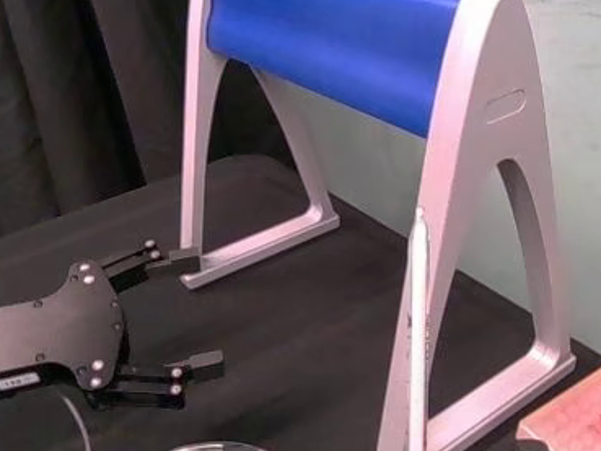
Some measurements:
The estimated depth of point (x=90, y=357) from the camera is 0.355 m.
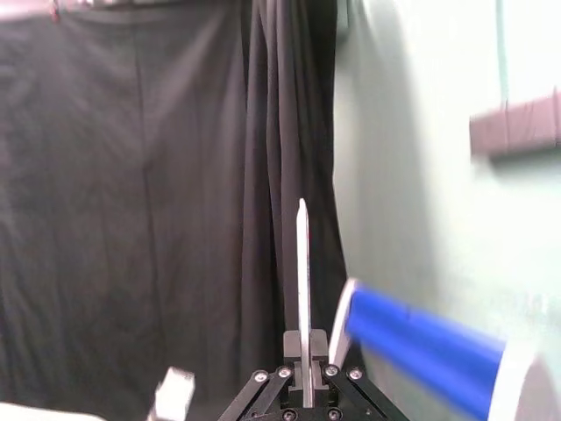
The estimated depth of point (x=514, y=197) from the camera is 0.668 m.
